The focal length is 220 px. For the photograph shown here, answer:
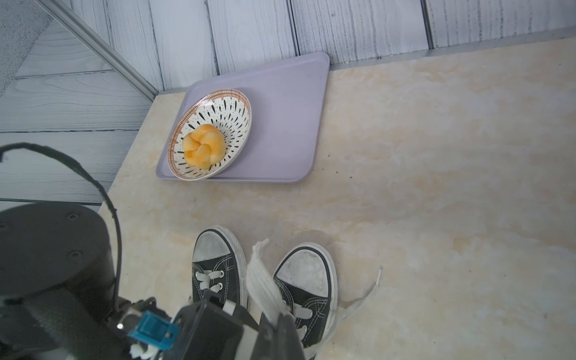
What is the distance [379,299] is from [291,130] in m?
0.276

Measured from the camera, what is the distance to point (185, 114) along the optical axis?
18.80 inches

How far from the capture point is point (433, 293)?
24.2cm

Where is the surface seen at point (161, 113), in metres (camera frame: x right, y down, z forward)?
(-0.350, -0.170, 0.596)

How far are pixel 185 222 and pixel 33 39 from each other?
1.721 feet

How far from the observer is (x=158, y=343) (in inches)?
5.35

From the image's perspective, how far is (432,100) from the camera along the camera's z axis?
0.336 meters

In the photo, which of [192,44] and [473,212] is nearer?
[473,212]

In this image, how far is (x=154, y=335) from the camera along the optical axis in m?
0.137

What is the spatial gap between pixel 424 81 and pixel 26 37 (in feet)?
2.615

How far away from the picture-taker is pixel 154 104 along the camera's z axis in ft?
2.058

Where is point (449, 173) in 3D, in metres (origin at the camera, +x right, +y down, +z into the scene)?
(0.203, -0.006, 0.286)

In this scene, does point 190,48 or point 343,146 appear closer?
point 343,146

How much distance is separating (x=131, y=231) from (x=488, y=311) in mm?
587

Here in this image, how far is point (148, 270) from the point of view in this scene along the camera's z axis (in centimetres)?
39.3

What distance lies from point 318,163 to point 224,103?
9.85 inches

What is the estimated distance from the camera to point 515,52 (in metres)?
0.321

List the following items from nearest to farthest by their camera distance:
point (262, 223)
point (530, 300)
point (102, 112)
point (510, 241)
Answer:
point (530, 300)
point (510, 241)
point (262, 223)
point (102, 112)

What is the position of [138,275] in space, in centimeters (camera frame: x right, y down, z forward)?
(-28.7, 17.0, 39.6)

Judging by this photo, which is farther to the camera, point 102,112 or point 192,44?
point 102,112

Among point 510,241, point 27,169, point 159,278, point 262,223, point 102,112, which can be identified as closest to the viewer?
point 510,241

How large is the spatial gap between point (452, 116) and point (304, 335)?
0.327 metres

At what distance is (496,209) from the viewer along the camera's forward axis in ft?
0.836
